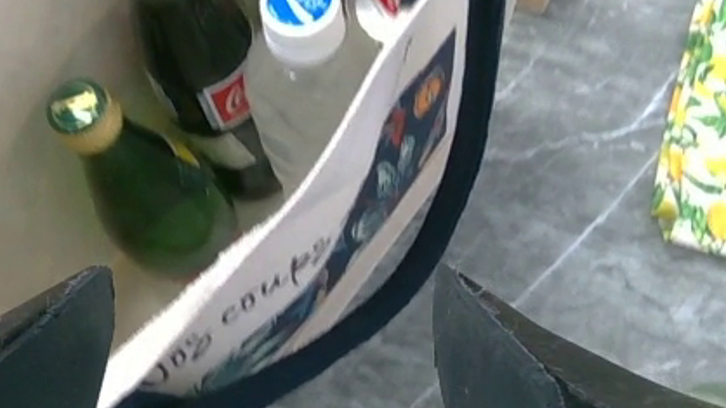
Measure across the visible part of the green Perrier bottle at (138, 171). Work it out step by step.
Physical size ≈ 5.1 cm
Edge pixels: (97, 213), (169, 141)
Apparent size = √((169 - 97)² + (213 - 141)²) = 102 px
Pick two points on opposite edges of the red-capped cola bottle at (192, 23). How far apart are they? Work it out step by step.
Physical size ≈ 4.5 cm
Edge pixels: (143, 41), (240, 7)
Apparent size = √((240 - 143)² + (41 - 7)²) = 103 px
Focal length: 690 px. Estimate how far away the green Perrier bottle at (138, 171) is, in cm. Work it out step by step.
Depth = focal length × physical size / apparent size = 690 × 5.1 / 102 = 34.5 cm
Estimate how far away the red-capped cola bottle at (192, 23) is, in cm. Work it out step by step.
Depth = focal length × physical size / apparent size = 690 × 4.5 / 103 = 30.1 cm
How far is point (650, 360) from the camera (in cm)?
38.3
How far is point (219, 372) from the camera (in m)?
0.275
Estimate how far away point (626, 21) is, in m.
0.459
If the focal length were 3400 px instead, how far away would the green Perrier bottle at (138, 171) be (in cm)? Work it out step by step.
Depth = focal length × physical size / apparent size = 3400 × 5.1 / 102 = 170.0 cm
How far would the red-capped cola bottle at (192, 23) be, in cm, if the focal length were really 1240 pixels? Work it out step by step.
Depth = focal length × physical size / apparent size = 1240 × 4.5 / 103 = 54.2 cm
